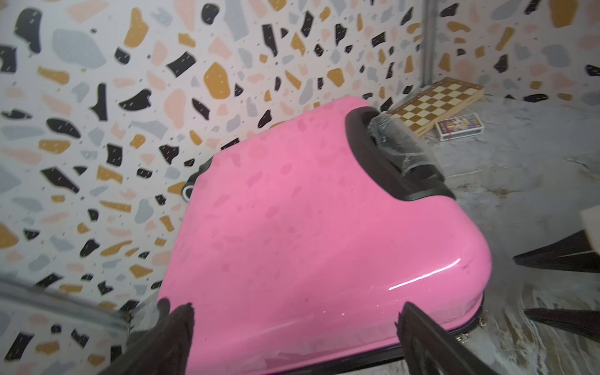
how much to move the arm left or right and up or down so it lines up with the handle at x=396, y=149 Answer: Right: 13 cm and up: 1 cm
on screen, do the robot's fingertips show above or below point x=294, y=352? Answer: Above
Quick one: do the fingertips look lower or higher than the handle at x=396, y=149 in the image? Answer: Lower
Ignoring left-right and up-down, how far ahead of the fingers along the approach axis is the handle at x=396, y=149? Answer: 21 cm
